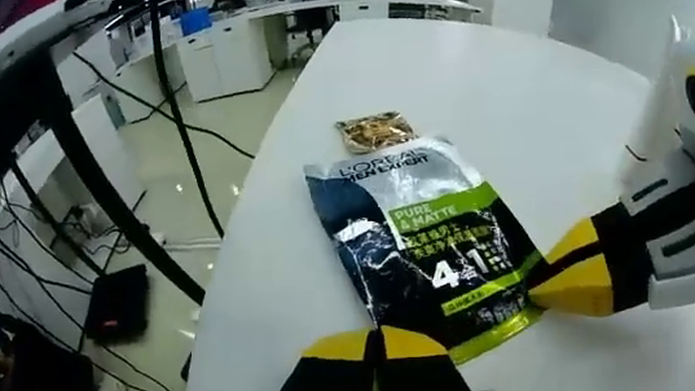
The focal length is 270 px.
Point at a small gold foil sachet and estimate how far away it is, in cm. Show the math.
Location: (374, 131)
Edges: (342, 139), (410, 125)
Apparent size = √((410 − 342)² + (139 − 125)²) = 69 px
Real size ≈ 6.6 cm
Distance = focal length × real size ÷ apparent size = 270 × 6.6 ÷ 69 = 25.8 cm
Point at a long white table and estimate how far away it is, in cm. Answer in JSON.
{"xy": [513, 109], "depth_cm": 28.1}
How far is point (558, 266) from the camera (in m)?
0.115
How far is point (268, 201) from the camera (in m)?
0.189
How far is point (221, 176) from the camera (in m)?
1.382
